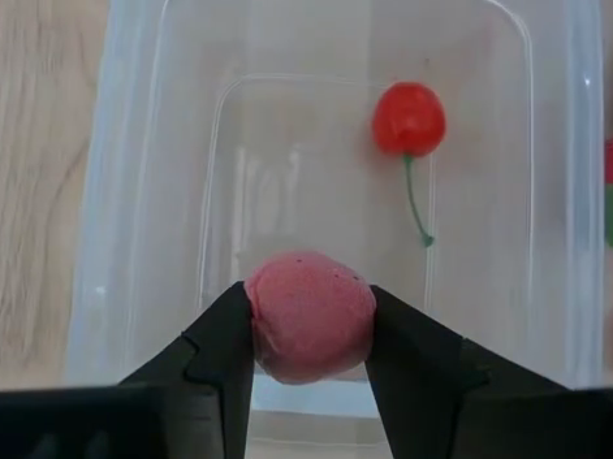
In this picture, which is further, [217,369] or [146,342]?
[146,342]

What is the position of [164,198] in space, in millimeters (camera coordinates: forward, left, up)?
(147, 51, 11)

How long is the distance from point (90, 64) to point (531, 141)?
16.6 centimetres

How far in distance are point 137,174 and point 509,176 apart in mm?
136

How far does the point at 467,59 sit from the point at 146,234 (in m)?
0.136

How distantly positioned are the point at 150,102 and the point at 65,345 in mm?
91

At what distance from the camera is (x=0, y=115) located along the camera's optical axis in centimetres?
14.4

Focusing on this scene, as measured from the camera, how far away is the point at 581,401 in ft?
0.132

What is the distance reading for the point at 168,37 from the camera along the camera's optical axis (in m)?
0.152

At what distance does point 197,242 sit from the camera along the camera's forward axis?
0.147 m

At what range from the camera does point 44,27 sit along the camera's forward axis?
0.486ft

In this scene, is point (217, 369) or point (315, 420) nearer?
point (217, 369)

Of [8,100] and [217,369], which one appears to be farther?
[8,100]

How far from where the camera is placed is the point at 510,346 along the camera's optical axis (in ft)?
0.508

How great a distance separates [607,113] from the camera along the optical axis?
0.546 feet

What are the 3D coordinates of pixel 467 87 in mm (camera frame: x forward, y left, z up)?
(162, -60, 53)

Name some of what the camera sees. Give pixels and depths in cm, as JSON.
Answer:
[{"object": "pinkish-red round fruit", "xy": [310, 315], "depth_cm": 8.9}]

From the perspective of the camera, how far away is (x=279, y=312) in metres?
0.089
